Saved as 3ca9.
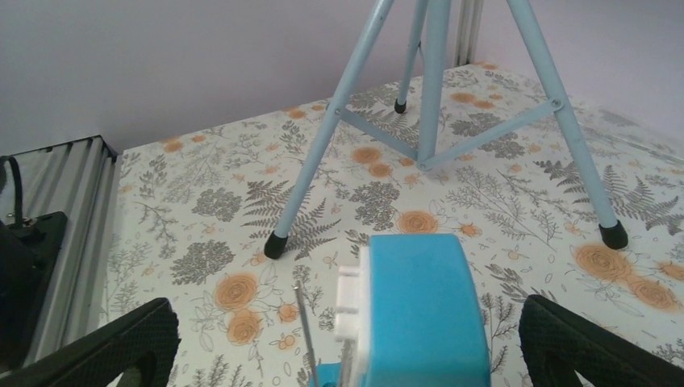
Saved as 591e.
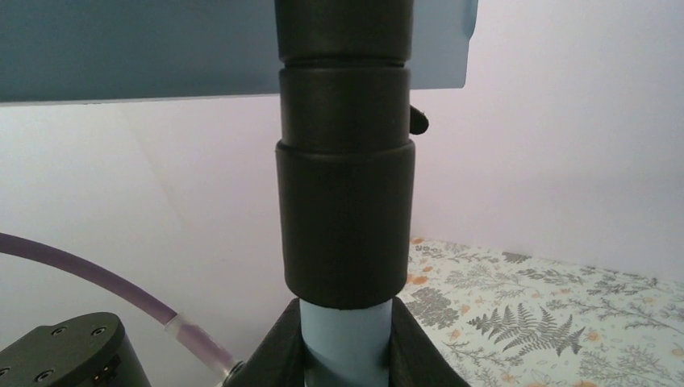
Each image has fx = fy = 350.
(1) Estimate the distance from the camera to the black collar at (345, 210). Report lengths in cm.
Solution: About 6.0 cm.
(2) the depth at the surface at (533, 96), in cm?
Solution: About 49.4 cm.
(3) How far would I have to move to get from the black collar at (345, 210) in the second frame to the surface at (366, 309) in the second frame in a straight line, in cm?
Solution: About 2.2 cm.
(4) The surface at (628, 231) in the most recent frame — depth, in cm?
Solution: About 48.1 cm.
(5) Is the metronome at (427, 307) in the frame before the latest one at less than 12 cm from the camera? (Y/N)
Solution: Y.
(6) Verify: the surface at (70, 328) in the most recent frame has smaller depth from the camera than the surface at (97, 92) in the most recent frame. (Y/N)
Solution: N.
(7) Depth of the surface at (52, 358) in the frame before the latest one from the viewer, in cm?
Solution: About 6.4 cm.
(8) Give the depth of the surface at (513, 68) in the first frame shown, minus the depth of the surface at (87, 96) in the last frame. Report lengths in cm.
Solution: 59.4 cm.
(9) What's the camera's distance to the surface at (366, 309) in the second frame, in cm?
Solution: About 6.8 cm.
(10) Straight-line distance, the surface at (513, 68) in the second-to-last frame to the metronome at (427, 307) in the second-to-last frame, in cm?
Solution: About 71.6 cm.
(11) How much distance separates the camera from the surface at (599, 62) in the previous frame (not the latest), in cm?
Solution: About 51.8 cm.
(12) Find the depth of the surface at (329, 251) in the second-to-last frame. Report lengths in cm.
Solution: About 35.3 cm.
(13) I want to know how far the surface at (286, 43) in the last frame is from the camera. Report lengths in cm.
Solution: About 5.6 cm.
